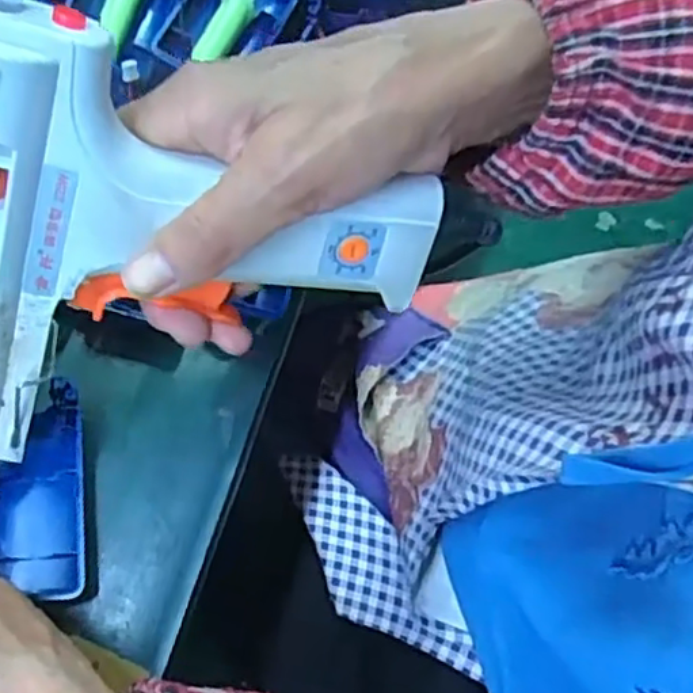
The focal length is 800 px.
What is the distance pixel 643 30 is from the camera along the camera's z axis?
255 mm

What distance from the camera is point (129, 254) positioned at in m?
0.245

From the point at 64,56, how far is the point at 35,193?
41mm

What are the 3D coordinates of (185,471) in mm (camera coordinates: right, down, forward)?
(-70, 54, 333)

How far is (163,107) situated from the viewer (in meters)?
0.233

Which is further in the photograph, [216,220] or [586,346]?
[586,346]

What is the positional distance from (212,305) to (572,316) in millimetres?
228

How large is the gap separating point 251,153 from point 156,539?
0.172 meters

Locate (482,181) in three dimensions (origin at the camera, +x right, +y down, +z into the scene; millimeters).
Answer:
(46, -58, 297)

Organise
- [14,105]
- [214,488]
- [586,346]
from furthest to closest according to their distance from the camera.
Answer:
[586,346] → [214,488] → [14,105]

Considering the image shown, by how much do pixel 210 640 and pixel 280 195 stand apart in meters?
0.348

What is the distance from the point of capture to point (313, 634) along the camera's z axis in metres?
0.498

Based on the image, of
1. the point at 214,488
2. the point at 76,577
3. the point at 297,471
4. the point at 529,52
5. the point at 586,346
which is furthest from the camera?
the point at 297,471

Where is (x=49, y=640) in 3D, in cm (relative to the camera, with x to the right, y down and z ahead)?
(-9.6, 9.5, 24.1)

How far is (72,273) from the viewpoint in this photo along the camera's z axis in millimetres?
244

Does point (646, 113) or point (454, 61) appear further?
point (646, 113)

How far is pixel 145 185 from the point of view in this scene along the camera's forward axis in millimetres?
234

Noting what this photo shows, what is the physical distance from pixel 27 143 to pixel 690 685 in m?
0.227

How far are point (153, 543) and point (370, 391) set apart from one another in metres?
0.199

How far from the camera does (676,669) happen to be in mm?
222

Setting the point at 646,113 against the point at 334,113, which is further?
the point at 646,113

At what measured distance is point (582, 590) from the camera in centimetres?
29.3

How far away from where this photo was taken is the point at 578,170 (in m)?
0.279
